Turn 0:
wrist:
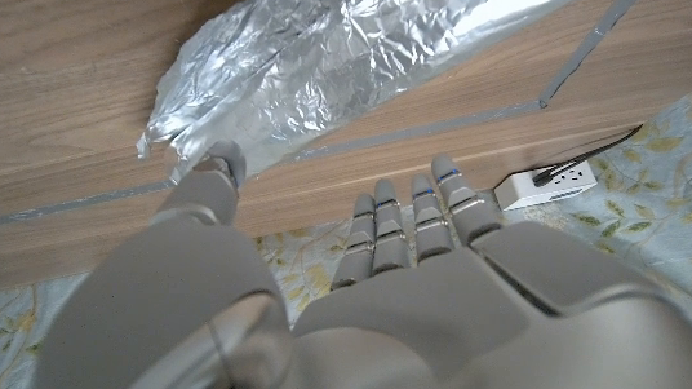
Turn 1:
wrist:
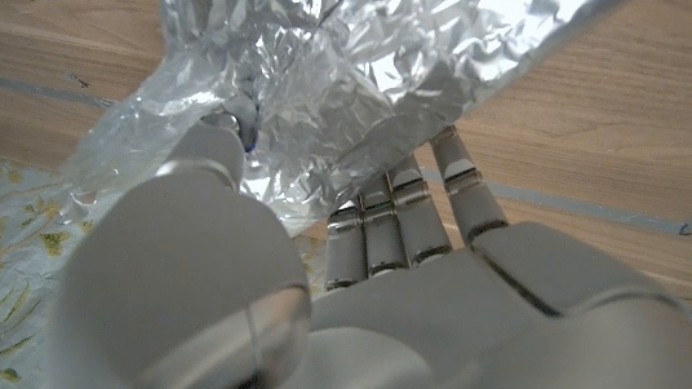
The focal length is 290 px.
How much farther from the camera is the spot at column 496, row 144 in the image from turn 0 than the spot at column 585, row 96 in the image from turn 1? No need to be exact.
20 cm

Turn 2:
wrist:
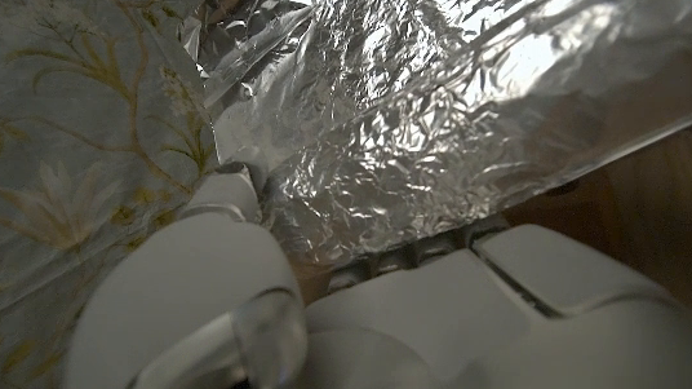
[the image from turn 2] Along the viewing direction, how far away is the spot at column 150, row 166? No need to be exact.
44 cm

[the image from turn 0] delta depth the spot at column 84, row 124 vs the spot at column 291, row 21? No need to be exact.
5 cm

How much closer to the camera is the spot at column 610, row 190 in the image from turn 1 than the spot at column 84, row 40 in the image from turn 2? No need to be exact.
18 cm

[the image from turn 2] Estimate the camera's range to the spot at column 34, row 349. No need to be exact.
32 cm

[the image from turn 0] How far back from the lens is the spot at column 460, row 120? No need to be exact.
31 cm

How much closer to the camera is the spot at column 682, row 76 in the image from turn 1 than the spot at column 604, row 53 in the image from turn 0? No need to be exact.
10 cm

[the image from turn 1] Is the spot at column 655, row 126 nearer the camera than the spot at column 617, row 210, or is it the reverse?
the spot at column 655, row 126

